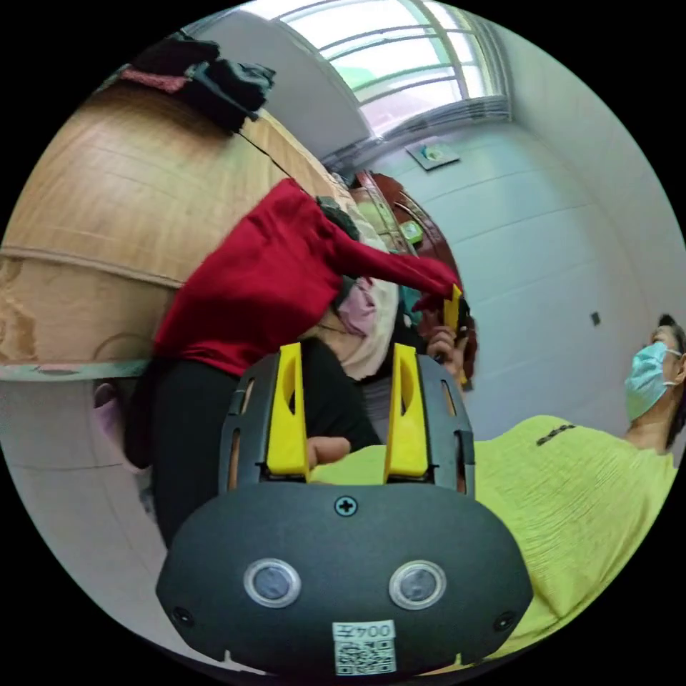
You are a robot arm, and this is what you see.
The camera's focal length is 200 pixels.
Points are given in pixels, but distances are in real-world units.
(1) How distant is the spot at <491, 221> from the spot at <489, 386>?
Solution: 204.1 cm
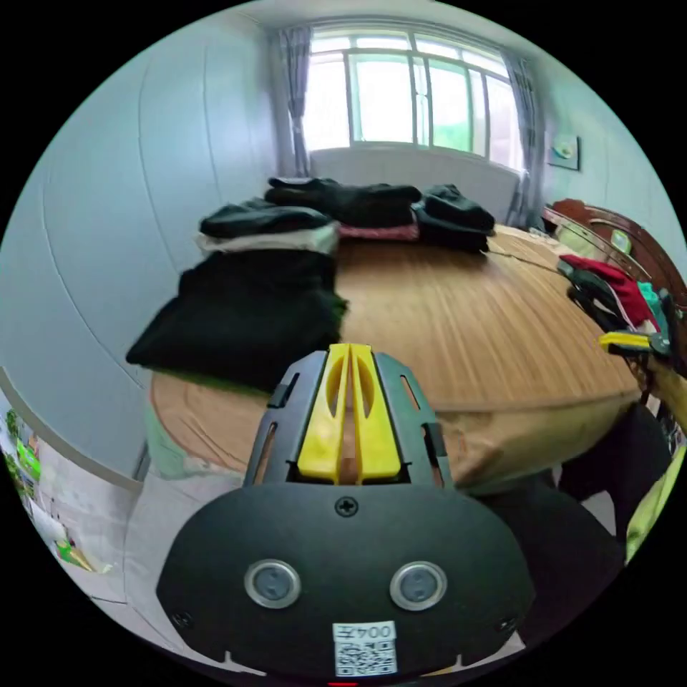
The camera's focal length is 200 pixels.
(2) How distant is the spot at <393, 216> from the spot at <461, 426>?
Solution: 93.0 cm
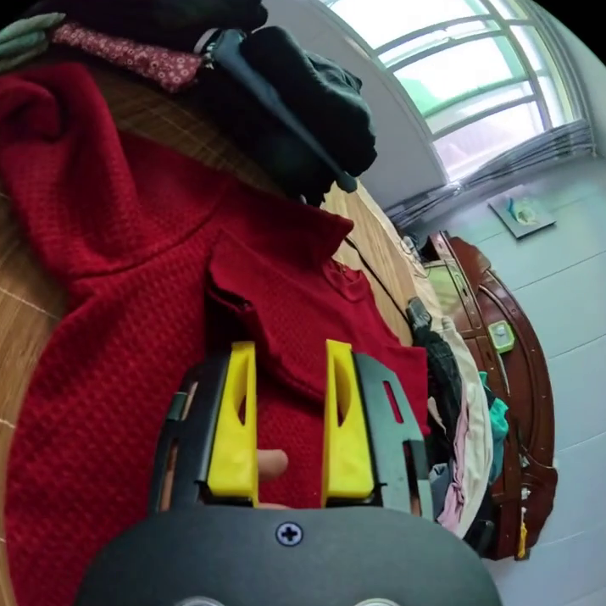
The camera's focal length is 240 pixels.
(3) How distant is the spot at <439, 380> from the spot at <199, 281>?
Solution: 84.0 cm
